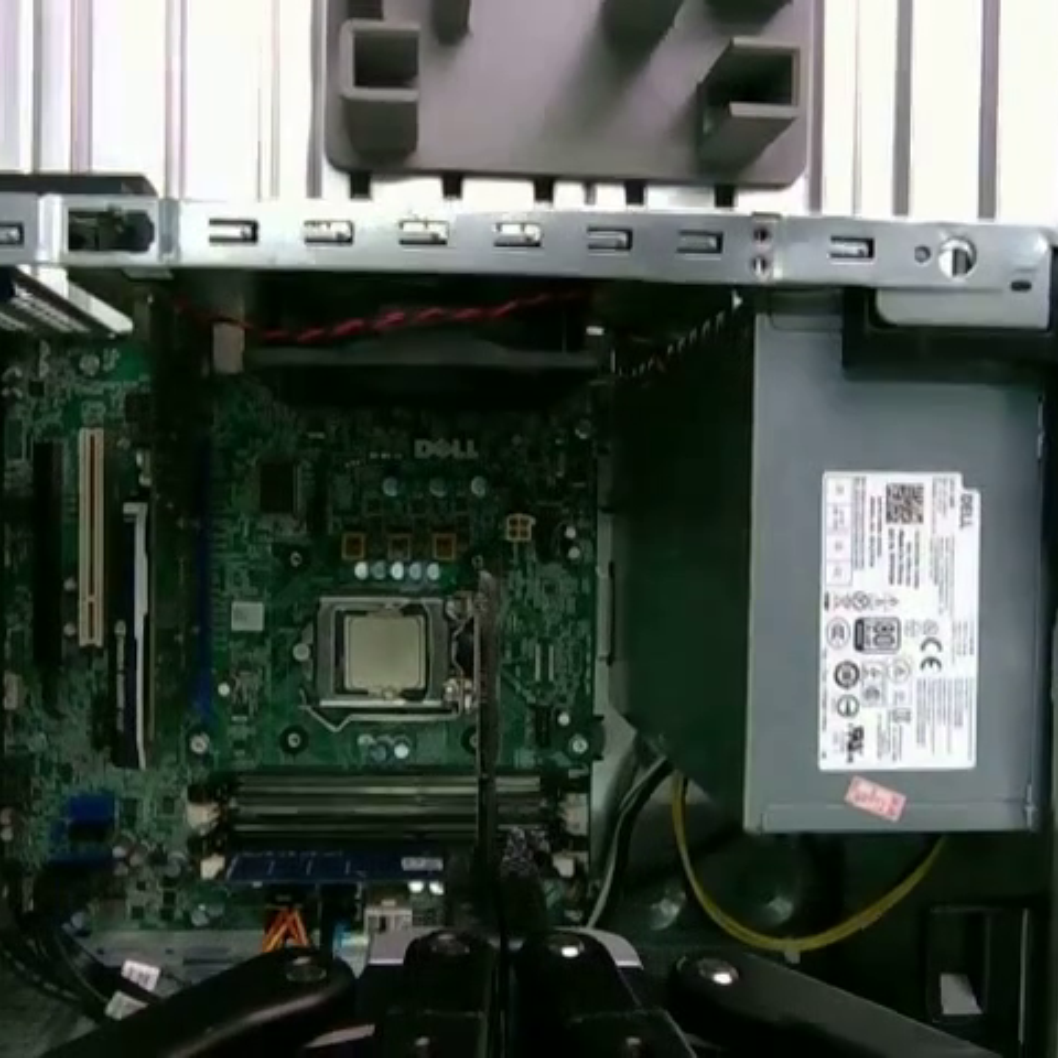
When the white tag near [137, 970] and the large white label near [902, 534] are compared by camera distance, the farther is the white tag.
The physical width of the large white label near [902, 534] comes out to 4.2 cm.
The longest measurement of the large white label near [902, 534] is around 7.8 cm.
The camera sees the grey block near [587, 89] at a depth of 36.9 cm.
